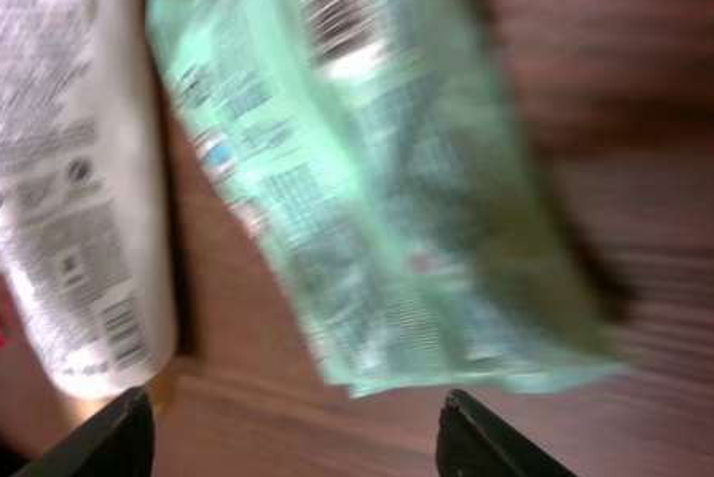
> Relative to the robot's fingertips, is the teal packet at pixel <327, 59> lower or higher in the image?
In the image, the teal packet at pixel <327, 59> appears higher than the robot's fingertips.
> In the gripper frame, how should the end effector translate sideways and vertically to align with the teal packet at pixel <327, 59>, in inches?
It's 0.3 inches to the right and 2.3 inches up in the gripper's frame.
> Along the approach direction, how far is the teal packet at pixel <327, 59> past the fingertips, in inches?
1.6 inches ahead.
